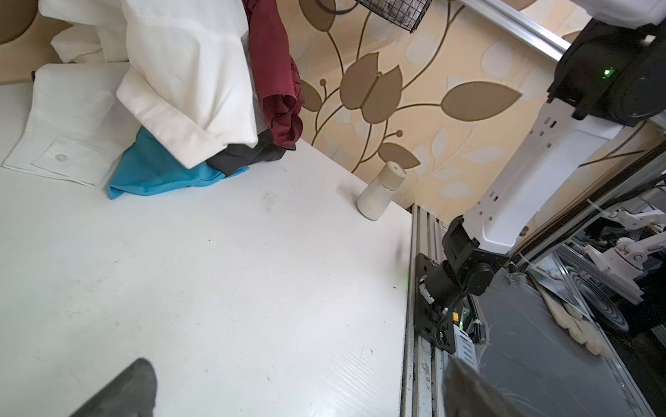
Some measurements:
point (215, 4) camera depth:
325 mm
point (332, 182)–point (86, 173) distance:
458 mm
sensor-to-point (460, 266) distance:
474 mm
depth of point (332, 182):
675 mm
